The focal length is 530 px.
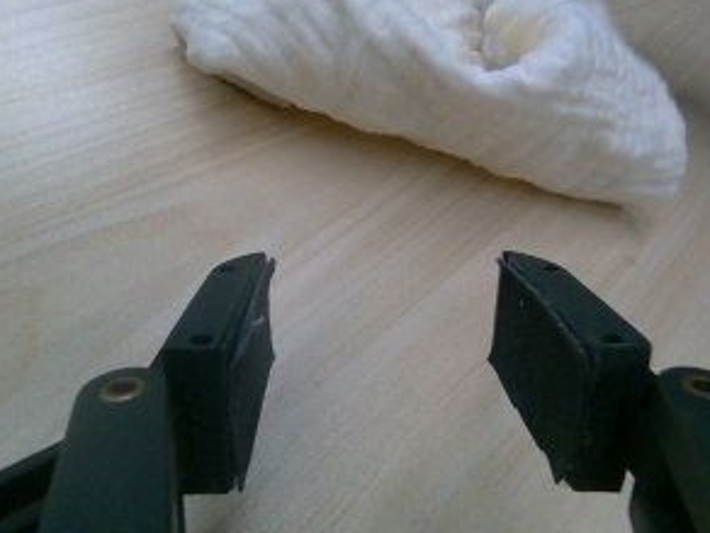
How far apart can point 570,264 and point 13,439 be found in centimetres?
17.7

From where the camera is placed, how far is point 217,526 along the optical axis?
4.42 inches

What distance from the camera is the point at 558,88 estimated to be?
181mm

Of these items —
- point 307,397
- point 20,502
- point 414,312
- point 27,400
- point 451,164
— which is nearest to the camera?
point 20,502

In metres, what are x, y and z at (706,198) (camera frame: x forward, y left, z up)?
(0.247, -0.161, 0.031)

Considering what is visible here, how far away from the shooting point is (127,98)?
177mm

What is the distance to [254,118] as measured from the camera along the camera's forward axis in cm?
19.1

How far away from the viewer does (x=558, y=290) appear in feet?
0.288

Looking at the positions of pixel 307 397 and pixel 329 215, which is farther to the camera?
pixel 329 215

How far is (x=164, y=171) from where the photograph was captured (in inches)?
6.45

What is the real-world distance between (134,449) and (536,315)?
6.2 cm

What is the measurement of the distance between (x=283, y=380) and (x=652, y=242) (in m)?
0.164

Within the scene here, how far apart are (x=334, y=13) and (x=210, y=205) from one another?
74 millimetres

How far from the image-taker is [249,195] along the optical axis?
0.553ft

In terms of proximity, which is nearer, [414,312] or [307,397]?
[307,397]

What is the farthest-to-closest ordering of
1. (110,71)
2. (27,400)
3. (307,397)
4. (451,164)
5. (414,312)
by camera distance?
1. (451,164)
2. (110,71)
3. (414,312)
4. (307,397)
5. (27,400)

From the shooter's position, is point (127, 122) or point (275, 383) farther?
point (127, 122)

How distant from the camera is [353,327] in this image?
0.151 metres

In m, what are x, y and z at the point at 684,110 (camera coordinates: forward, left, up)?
(0.295, -0.181, 0.086)

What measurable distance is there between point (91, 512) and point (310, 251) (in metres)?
0.118

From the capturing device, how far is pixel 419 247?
0.581 ft

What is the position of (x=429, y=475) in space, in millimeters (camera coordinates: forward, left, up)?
(133, -18, -52)

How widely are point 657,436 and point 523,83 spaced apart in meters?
0.140
